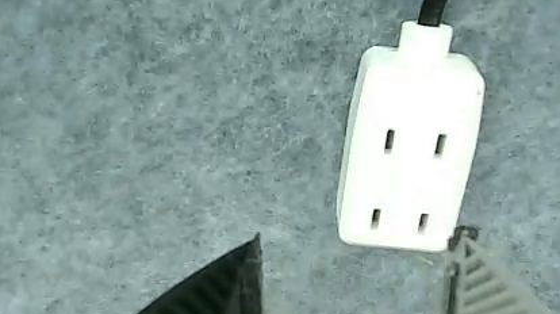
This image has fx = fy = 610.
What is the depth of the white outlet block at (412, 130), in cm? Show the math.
Actual size ~ 5.5 cm
Endpoints: (396, 248), (427, 28)
Size in the image = sqrt((427 - 396)**2 + (248 - 28)**2) = 222 px
Depth = focal length * actual size / size in the image = 610 * 5.5 / 222 = 15.1 cm
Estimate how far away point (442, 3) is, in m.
0.138
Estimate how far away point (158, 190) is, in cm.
17.4
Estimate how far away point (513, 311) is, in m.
0.105
